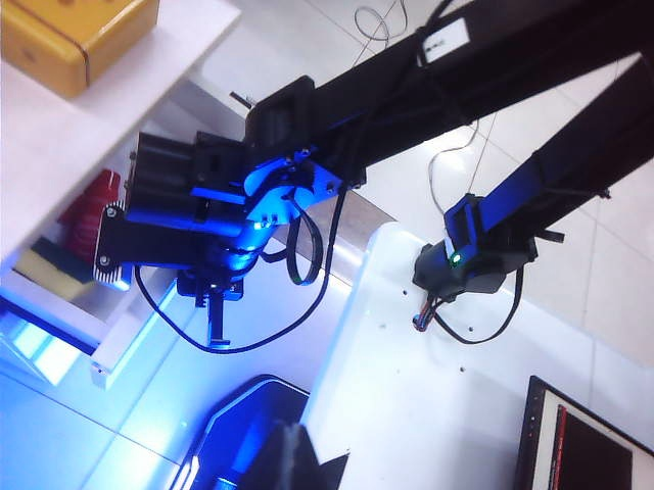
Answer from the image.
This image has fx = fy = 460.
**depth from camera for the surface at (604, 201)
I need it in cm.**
202.3cm.

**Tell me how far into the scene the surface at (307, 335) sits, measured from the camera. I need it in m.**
1.251m.

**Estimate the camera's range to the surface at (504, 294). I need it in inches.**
22.9in.

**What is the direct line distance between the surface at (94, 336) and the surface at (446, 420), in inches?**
14.6in.

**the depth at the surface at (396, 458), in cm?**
45.0cm.

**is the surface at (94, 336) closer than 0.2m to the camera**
No.

